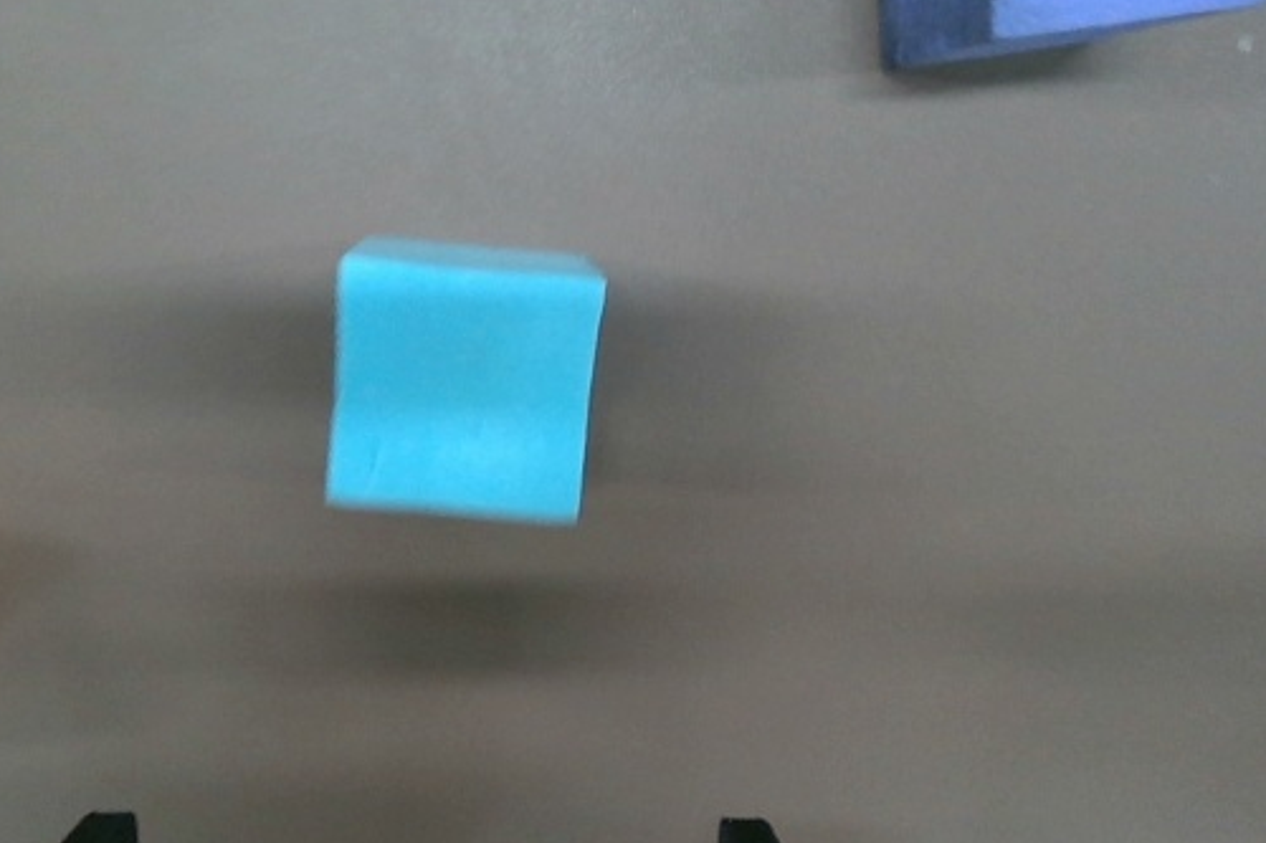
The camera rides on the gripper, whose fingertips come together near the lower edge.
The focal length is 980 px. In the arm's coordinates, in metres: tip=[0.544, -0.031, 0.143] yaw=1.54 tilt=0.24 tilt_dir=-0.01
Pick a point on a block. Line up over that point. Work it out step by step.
Block: at (467, 380)
Going straight down, the gripper lands at: (456, 519)
Offset right in the picture ≈ 0.005 m
Offset up in the picture ≈ 0.057 m
Picture right, in the arm's axes = (cos(yaw), sin(yaw)) = (cos(1.54), sin(1.54)) = (0.031, 1.000)
Picture up, in the arm's axes = (-sin(yaw), cos(yaw)) = (-1.000, 0.031)
Move = offset right * picture right + offset up * picture up = 0.005 * (0.031, 1.000) + 0.057 * (-1.000, 0.031) = (-0.057, 0.007) m
New position = tip + move = (0.544, -0.031) + (-0.057, 0.007) = (0.487, -0.024) m
Length of the move = sqrt((-0.057)^2 + 0.007^2) = 0.057 m
Lined up already (within 0.02 m)? 0.057 >= 0.02, so no
